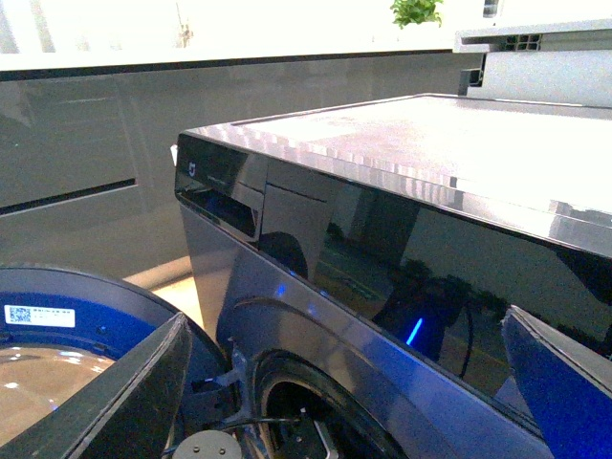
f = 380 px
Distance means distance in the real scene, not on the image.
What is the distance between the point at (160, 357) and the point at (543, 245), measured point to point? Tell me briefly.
About 15.8cm, straight-line.
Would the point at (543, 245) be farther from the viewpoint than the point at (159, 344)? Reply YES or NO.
YES
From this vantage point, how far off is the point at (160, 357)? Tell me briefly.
Maybe 8.4cm.
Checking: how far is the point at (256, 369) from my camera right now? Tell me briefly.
46.3cm from the camera.
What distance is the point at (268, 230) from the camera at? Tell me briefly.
Somewhere near 34.8cm.
